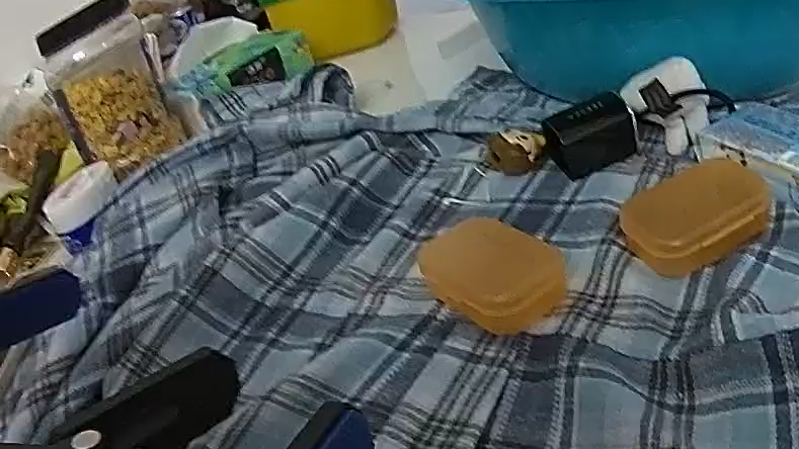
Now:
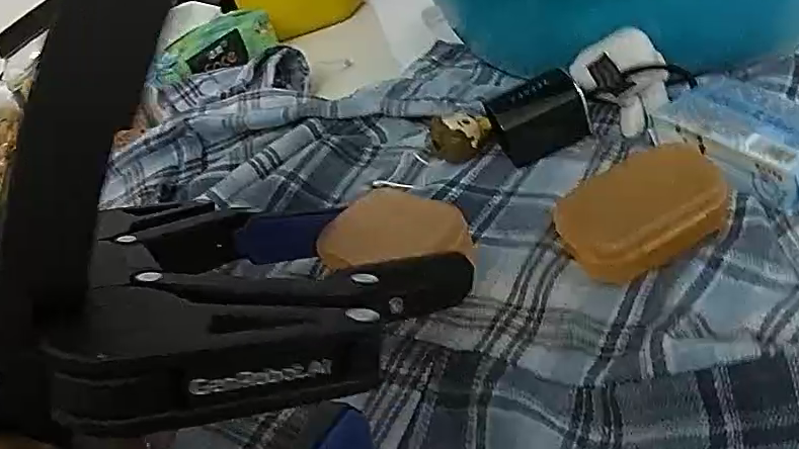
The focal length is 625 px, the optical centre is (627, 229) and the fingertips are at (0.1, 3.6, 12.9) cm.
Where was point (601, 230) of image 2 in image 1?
[663, 229]
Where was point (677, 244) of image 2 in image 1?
[729, 241]
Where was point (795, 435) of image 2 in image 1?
out of view
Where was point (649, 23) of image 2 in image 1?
[693, 53]
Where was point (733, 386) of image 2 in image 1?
[793, 348]
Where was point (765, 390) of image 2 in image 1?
out of view
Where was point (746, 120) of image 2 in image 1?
[782, 139]
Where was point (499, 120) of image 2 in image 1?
[559, 136]
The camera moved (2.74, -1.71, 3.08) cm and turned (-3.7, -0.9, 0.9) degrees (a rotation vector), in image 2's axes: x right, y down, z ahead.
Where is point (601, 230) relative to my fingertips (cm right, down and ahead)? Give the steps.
In image 1: (663, 229)
Lens distortion: small
Without the rotation = (663, 229) rotated by (3.7, 0.9, -0.9) degrees = (673, 188)
Shift in x = 673 − 601 = 72 px
Pixels from centre = 673 − 627 = 46 px
Depth = (focal length × move right − pixels from centre × move ahead) / shift = (625 × 2.74 − 46 × 3.08) / 72 = (1712.5 − 141.68) / 72 = 1570.82 / 72 = 21.8 cm
Right of the camera = (x − centre x) × depth / focal length = (601 − 627) × 21.8 / 625 = -0.9 cm
Down from the camera = (y − centre y) × depth / focal length = (230 − 229) × 21.8 / 625 = 0.0 cm
Offset = (right, down, depth) − fingertips = (-0.9, 0.0, 21.8) − (0.1, 3.6, 12.9) = (-1.0, -3.6, 8.9) cm
Would closing now pinch that exact spot? no
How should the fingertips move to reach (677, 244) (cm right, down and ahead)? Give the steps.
In image 1: (729, 241)
Lens distortion: small
Without the rotation = (729, 241) rotated by (3.7, 0.9, -0.9) degrees = (739, 199)
Shift in x = 739 − 677 = 62 px
Pixels from centre = 739 − 627 = 112 px
Depth = (focal length × move right − pixels from centre × move ahead) / shift = (625 × 2.74 − 112 × 3.08) / 62 = (1712.5 − 344.96) / 62 = 1367.54 / 62 = 22.1 cm
Right of the camera = (x − centre x) × depth / focal length = (677 − 627) × 22.1 / 625 = 1.8 cm
Down from the camera = (y − centre y) × depth / focal length = (244 − 229) × 22.1 / 625 = 0.5 cm
Offset = (right, down, depth) − fingertips = (1.8, 0.5, 22.1) − (0.1, 3.6, 12.9) = (1.7, -3.1, 9.2) cm
Would closing now pinch that exact spot? no
